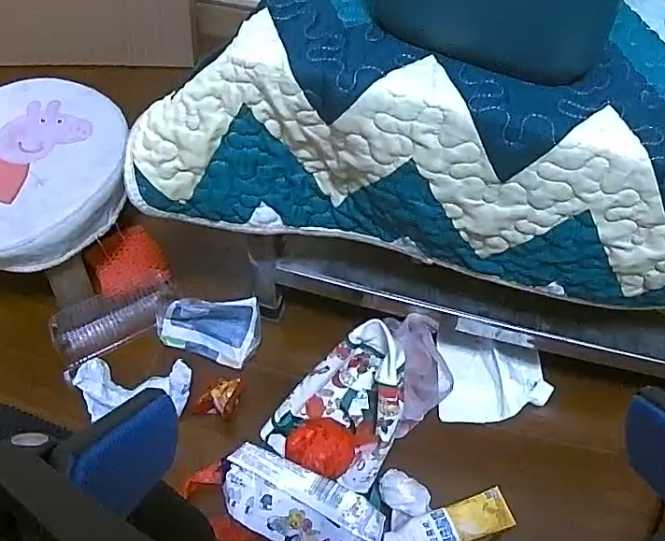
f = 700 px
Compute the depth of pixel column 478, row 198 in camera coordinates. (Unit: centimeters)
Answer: Approximately 55.9 cm.
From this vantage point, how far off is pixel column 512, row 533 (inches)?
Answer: That's 27.3 in.
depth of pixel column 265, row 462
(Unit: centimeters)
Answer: 64.7 cm.
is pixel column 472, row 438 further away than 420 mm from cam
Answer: yes
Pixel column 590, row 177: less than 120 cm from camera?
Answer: yes
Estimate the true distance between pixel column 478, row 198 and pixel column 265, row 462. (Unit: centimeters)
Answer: About 31.5 cm.
